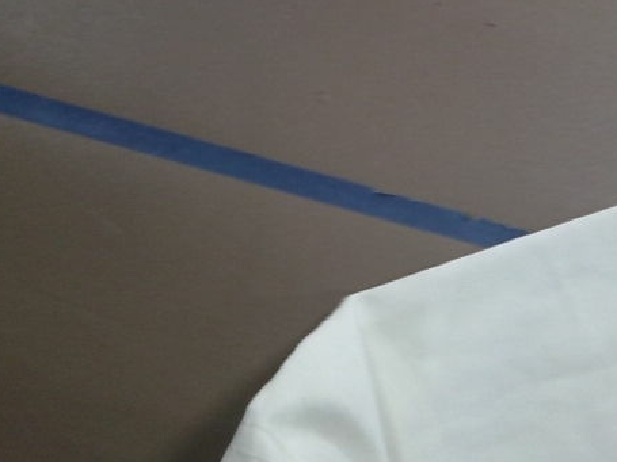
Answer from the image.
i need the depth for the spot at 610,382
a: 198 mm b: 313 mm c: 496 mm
a
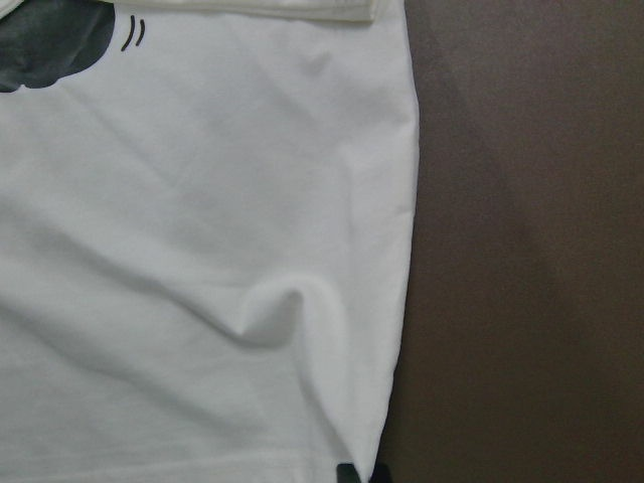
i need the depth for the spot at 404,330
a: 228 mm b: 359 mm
a
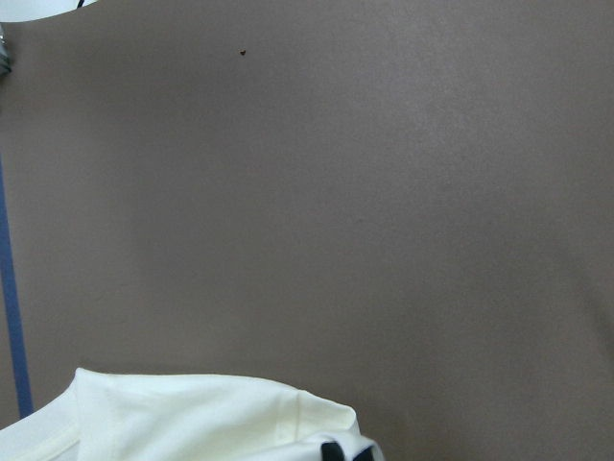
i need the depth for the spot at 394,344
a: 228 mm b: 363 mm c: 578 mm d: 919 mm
a
